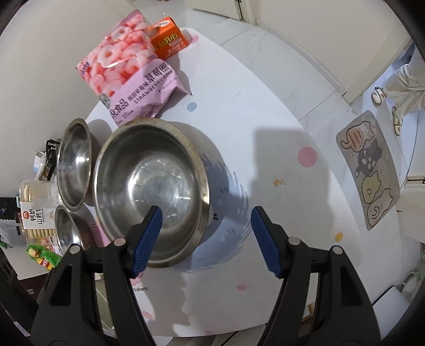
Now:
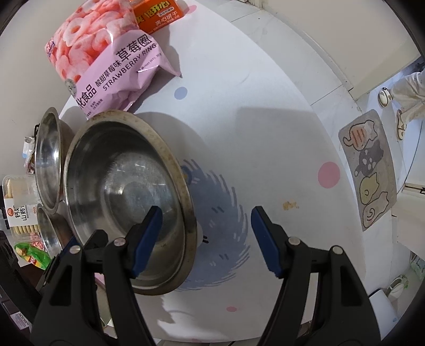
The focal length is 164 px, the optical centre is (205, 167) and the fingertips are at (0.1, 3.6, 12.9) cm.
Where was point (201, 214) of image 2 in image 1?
[212, 195]
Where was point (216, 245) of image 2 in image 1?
[224, 221]
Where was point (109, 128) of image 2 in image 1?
[140, 131]
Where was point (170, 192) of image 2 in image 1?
[187, 181]
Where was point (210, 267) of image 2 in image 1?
[220, 243]
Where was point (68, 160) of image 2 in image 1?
[99, 159]
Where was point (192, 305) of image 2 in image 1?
[205, 287]
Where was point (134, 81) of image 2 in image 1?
[157, 98]
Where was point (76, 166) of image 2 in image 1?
[106, 164]
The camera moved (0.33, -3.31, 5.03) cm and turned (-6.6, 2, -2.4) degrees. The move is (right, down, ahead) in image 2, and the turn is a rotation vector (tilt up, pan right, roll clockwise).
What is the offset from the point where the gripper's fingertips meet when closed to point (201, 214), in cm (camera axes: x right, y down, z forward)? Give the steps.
In image 1: (212, 195)
Lens distortion: small
With the camera's turn undone = (212, 195) rotated by (6.6, -2, 2.4) degrees = (205, 176)
Shift in y = 176 - 214 = -38 px
Pixels from centre = 176 - 167 = 9 px
Depth = (focal length × move down - pixels from centre × move ahead) / shift = (164 × (-3.31) - 9 × 5.03) / (-38) = (-542.84 - 45.27) / (-38) = -588.11 / (-38) = 15.5 cm
Right of the camera ≈ -0.4 cm
Down from the camera ≈ 4.6 cm
Offset = (right, down, depth) - fingertips = (-0.4, 4.6, 15.5) - (0.1, 3.6, 12.9) = (-0.5, 1.0, 2.6) cm
Between the fingers? no
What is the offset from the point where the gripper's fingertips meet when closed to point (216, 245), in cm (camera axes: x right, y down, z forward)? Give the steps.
In image 1: (224, 221)
Lens distortion: too large to triangulate
Depth by eye ≈ 14.9 cm
Right of the camera ≈ 1.1 cm
Down from the camera ≈ 7.8 cm
Offset = (right, down, depth) - fingertips = (1.1, 7.8, 14.9) - (0.1, 3.6, 12.9) = (1.0, 4.2, 2.0) cm
Between the fingers? no
